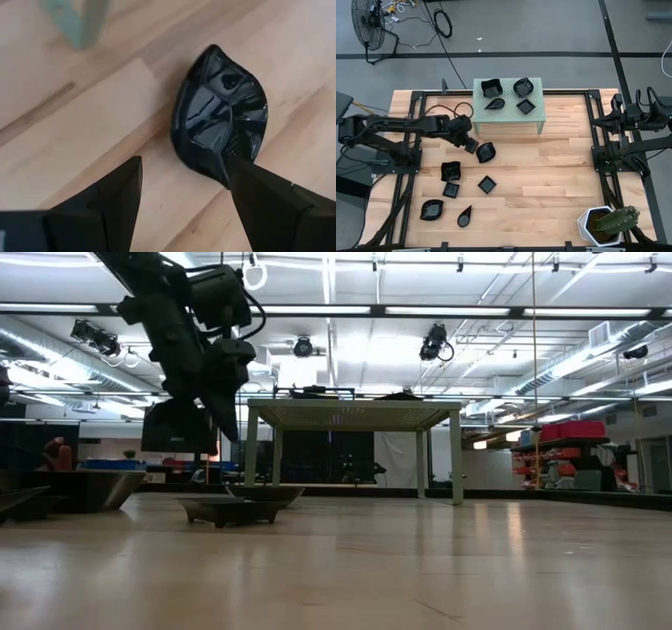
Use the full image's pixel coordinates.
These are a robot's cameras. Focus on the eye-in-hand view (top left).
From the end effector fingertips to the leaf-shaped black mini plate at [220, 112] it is 2.9 inches.
